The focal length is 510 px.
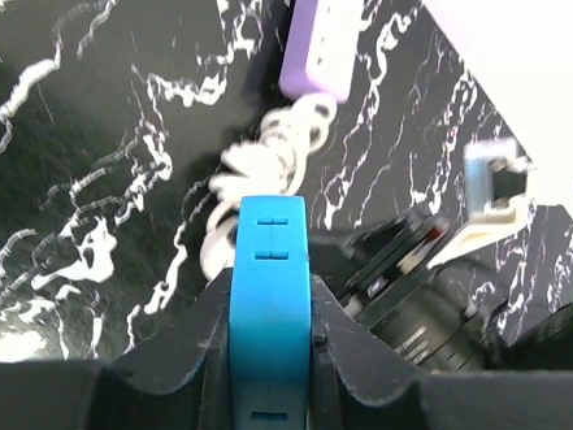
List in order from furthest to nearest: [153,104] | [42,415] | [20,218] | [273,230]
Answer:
1. [153,104]
2. [20,218]
3. [273,230]
4. [42,415]

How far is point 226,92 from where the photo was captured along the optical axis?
38.7 cm

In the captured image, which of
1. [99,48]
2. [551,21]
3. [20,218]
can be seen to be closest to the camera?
[20,218]

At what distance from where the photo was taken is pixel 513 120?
2.161 ft

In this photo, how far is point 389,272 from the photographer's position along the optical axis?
0.871ft

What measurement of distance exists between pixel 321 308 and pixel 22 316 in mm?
244

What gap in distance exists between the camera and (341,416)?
0.07m

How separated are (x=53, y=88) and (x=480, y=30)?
455 mm

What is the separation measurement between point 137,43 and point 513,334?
571 millimetres

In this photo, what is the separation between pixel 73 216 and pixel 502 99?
536 millimetres

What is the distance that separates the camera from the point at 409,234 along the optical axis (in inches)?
10.33

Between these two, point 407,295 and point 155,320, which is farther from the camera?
point 155,320

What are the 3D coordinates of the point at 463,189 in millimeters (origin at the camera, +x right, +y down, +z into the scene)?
(204, -30, 589)

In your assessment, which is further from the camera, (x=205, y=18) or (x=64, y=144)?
(x=205, y=18)

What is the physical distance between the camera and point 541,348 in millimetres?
230

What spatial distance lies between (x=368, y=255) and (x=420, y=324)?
0.04 m

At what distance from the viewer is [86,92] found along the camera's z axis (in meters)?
0.32

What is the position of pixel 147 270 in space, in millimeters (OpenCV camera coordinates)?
(-94, 38, 341)

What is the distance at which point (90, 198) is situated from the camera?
31.8 cm

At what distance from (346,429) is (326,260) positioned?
23.1cm

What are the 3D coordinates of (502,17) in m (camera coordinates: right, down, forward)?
(0.228, -0.208, 0.537)

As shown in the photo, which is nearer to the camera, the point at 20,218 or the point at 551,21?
the point at 20,218

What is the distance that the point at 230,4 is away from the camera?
1.292ft
